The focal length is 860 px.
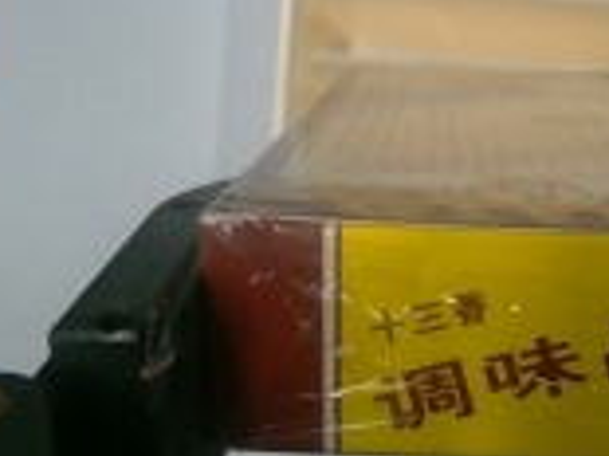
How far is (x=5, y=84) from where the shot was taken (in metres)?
0.313

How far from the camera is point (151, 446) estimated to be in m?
0.073

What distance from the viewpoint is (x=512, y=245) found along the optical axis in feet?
0.234

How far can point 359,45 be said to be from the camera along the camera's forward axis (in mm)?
259

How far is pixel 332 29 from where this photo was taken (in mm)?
260

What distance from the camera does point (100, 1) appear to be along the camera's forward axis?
31.3 cm

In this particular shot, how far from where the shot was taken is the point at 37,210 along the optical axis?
310mm

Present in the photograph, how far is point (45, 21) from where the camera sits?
0.314m
